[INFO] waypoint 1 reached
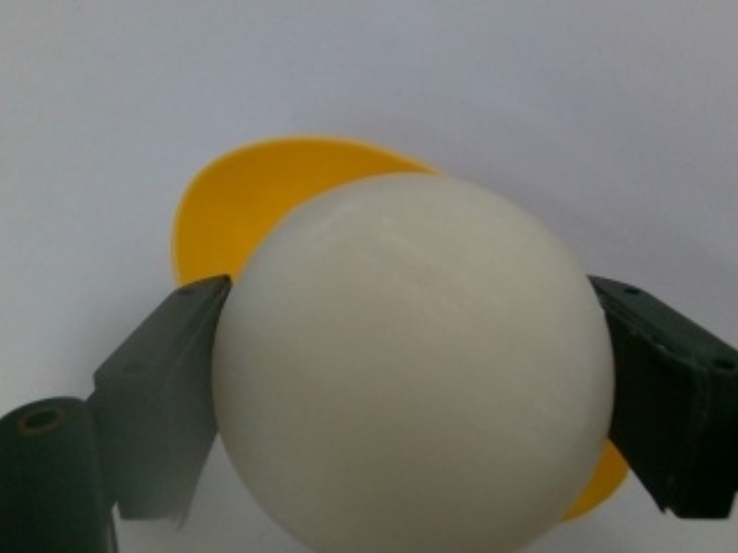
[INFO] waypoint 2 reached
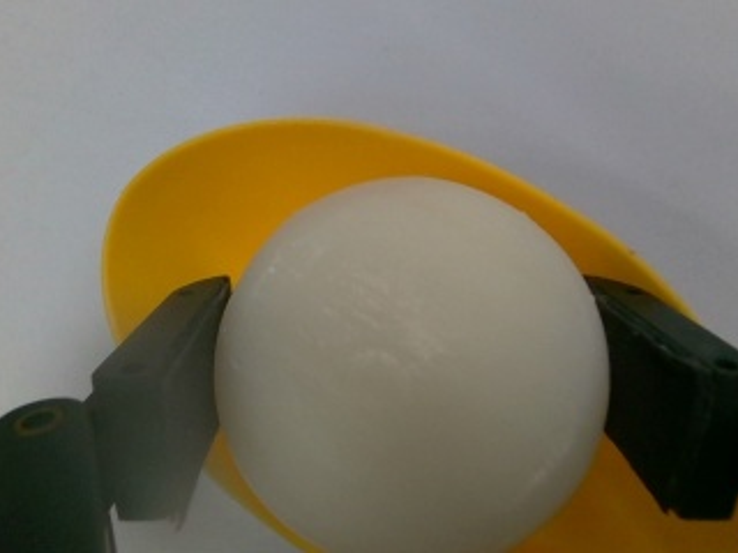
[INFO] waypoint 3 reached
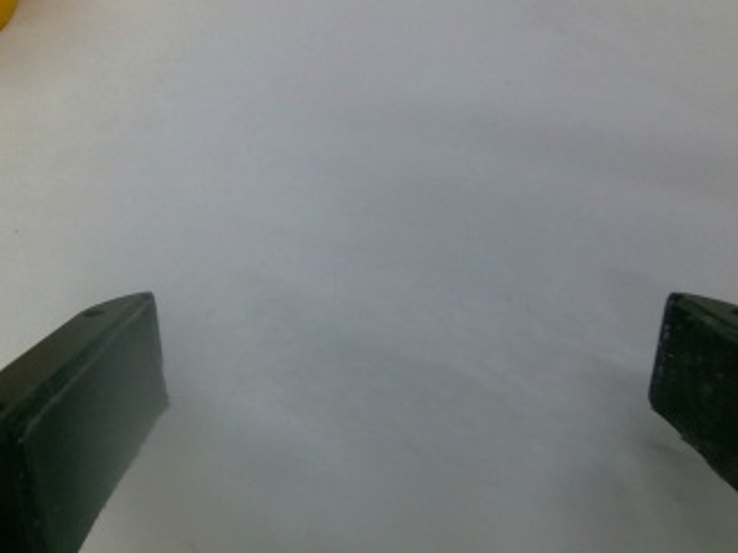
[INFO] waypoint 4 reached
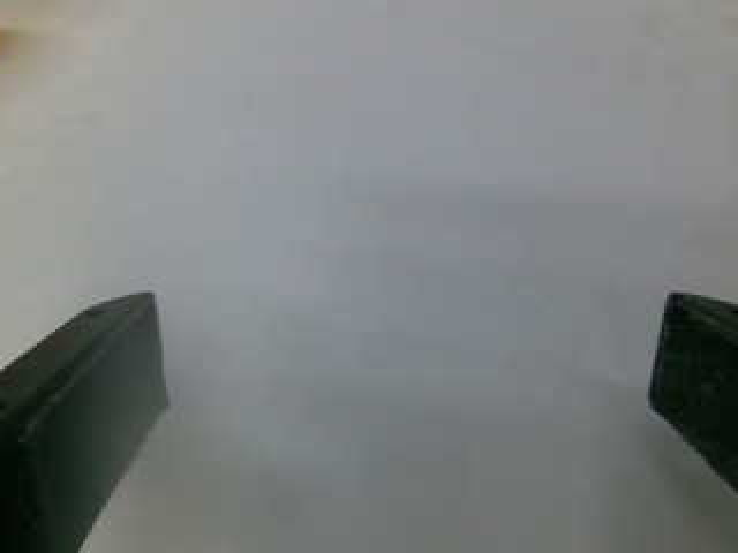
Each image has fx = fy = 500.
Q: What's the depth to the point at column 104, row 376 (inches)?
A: Roughly 2.9 inches
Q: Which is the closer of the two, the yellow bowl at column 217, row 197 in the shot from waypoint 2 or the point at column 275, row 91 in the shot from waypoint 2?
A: The yellow bowl at column 217, row 197 in the shot from waypoint 2
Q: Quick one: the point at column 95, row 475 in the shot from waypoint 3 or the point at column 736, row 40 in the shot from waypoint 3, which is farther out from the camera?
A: The point at column 736, row 40 in the shot from waypoint 3
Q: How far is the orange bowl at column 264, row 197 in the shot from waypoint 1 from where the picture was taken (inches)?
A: Roughly 5.9 inches
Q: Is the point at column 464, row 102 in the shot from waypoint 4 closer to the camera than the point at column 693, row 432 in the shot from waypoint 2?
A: No
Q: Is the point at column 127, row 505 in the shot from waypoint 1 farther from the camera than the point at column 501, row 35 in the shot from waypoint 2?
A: No
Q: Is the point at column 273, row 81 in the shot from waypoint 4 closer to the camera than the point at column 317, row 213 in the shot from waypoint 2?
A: No
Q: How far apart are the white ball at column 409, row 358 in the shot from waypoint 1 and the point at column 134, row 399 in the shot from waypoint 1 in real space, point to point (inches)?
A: Roughly 1.5 inches
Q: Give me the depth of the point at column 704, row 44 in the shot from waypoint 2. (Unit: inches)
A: Roughly 5.9 inches
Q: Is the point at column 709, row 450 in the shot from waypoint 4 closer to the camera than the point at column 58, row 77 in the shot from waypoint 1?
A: Yes
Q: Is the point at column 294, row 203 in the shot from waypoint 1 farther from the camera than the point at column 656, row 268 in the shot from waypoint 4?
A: Yes
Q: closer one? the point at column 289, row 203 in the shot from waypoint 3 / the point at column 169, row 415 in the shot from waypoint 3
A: The point at column 169, row 415 in the shot from waypoint 3
